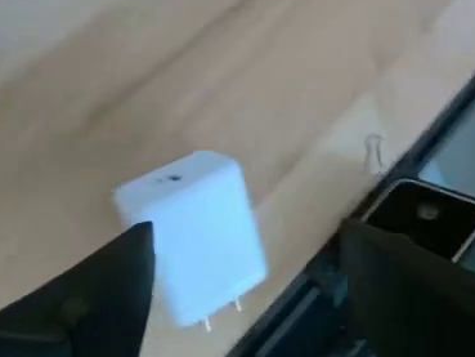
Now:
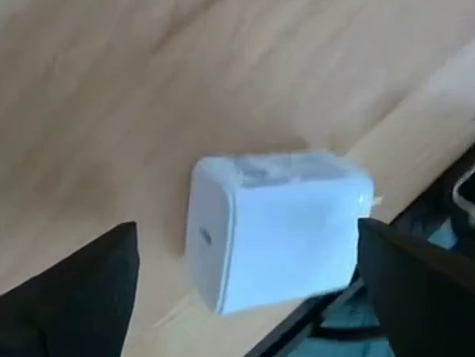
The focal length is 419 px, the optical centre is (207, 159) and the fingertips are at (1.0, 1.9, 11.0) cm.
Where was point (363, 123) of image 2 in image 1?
[268, 178]
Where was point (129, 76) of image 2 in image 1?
[61, 151]
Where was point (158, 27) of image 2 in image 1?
[85, 113]
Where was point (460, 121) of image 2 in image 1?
[351, 176]
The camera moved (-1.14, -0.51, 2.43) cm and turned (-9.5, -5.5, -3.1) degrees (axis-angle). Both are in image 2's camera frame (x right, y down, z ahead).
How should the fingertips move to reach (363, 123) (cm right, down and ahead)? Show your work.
In image 1: (268, 178)
Lens distortion: small
With the camera's turn undone = (268, 178) rotated by (9.5, 5.5, 3.1) degrees = (311, 112)
Shift in x = 311 - 363 = -52 px
Pixels from centre = 311 - 207 = 104 px
Depth = (focal length * move right - pixels from centre * move ahead) / shift = (419 * (-1.14) - 104 * 2.43) / (-52) = (-477.66 - 252.72) / (-52) = -730.38 / (-52) = 14.0 cm
Right of the camera = (x - centre x) * depth / focal length = (363 - 207) * 14.0 / 419 = 5.2 cm
Down from the camera = (y - centre y) * depth / focal length = (123 - 159) * 14.0 / 419 = -1.2 cm
From the fingertips = (right, down, depth) - fingertips = (5.2, -1.2, 14.0) - (1.0, 1.9, 11.0) = (4.2, -3.1, 3.0) cm
Between the fingers? no
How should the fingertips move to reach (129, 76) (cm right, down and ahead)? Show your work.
In image 1: (61, 151)
Lens distortion: small
With the camera's turn undone = (61, 151) rotated by (9.5, 5.5, 3.1) degrees = (105, 75)
Shift in x = 105 - 129 = -24 px
Pixels from centre = 105 - 207 = -102 px
Depth = (focal length * move right - pixels from centre * move ahead) / shift = (419 * (-1.14) - (-102) * 2.43) / (-24) = (-477.66 - (-247.86)) / (-24) = -229.8 / (-24) = 9.6 cm
Right of the camera = (x - centre x) * depth / focal length = (129 - 207) * 9.6 / 419 = -1.8 cm
Down from the camera = (y - centre y) * depth / focal length = (76 - 159) * 9.6 / 419 = -1.9 cm
From the fingertips = (right, down, depth) - fingertips = (-1.8, -1.9, 9.6) - (1.0, 1.9, 11.0) = (-2.8, -3.8, -1.4) cm
Between the fingers? no
